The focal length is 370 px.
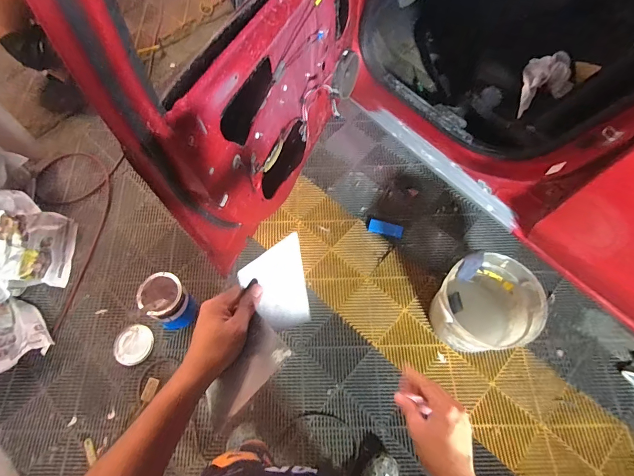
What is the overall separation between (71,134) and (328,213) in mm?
1353

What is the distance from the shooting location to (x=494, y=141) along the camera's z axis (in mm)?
1318

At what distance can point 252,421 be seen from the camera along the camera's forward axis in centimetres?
128.4

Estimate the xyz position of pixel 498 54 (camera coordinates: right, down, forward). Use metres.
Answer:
(0.736, -0.746, 1.577)

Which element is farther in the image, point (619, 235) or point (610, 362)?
point (610, 362)

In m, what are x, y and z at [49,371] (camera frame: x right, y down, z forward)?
(-0.949, 0.471, 1.265)

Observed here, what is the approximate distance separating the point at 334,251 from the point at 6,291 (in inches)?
49.75

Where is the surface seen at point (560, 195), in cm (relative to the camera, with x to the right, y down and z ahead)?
(68.7, -12.1, 110.7)

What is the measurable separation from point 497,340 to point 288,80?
1.142 metres

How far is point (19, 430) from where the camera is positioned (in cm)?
116.3

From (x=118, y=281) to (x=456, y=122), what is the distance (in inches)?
57.67

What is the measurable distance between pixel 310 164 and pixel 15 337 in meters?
1.355

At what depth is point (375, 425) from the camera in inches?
51.24

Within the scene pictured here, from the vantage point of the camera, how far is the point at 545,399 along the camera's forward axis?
1345 millimetres

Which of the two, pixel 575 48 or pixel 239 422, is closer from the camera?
pixel 239 422

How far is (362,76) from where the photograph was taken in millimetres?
1702

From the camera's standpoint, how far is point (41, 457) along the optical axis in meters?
1.140

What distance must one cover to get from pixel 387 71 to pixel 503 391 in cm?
126.9

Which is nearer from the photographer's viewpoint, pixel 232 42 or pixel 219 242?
pixel 232 42

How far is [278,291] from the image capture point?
20.52 inches

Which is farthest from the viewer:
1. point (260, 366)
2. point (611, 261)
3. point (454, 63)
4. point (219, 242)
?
point (454, 63)

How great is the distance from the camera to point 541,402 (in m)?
1.341

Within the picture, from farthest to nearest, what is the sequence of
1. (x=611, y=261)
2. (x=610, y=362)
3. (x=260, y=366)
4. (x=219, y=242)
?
(x=610, y=362) > (x=611, y=261) > (x=219, y=242) > (x=260, y=366)
